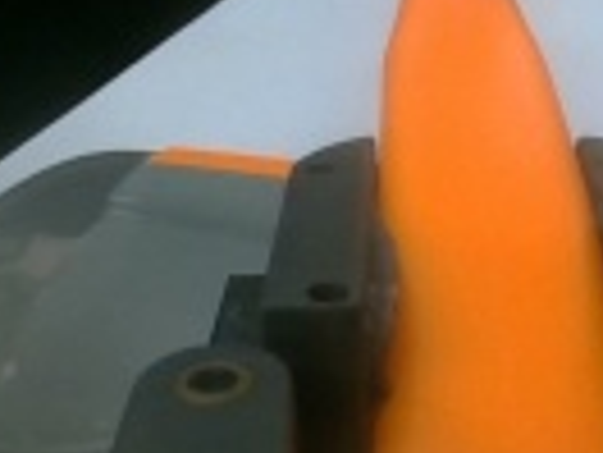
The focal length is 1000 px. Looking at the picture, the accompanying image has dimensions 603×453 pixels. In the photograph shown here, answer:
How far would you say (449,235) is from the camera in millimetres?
89

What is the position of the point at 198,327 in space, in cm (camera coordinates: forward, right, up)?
(28.3, -2.8, -2.8)

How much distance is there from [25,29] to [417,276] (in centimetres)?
108.2

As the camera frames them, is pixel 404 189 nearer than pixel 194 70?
Yes

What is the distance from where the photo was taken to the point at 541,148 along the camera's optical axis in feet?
0.31

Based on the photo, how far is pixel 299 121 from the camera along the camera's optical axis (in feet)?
1.23

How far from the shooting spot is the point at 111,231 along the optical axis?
1.130ft

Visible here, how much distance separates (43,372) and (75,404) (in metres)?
0.02

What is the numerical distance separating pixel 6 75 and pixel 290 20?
27.20 inches

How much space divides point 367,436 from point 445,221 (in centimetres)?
2.1

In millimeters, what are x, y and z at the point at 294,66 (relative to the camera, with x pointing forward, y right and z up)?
(420, -2, 68)

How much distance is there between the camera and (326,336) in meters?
0.08

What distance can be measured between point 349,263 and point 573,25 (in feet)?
1.01

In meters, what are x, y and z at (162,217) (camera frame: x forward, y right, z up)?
(0.340, -0.046, 0.004)

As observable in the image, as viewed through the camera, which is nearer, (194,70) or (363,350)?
(363,350)

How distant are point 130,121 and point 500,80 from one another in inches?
13.64

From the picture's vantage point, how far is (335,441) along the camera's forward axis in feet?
0.26

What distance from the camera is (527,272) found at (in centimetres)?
8.6

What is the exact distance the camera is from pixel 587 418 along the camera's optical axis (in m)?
0.08

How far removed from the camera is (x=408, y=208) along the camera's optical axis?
92mm
